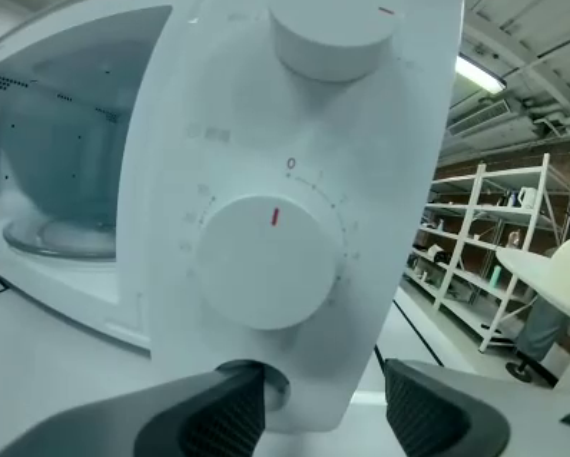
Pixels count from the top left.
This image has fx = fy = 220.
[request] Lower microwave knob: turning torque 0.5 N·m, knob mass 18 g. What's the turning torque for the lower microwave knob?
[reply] The lower knob's turning torque is 0.5 N·m.
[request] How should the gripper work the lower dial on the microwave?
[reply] Grip it lightly by its round sides and rotate it about its center without pulling it outward.
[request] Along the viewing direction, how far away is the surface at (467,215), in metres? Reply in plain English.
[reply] It's about 2.14 m away.
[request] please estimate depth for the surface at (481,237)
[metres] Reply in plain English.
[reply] Approximately 2.19 m.
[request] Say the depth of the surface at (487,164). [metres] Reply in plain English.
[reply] 2.49 m, roughly.
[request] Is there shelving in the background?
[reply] Yes, on the right.
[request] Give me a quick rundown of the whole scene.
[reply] A gripper with dark ridged fingers is in front of a white microwave with two round knobs, and the microwave's cavity is open with a glass turntable inside. Behind it on the right are white shelves holding assorted items against a brick wall, under a ceiling light.
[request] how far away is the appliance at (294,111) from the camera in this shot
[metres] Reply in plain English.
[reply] Roughly 0.07 m from the viewpoint.
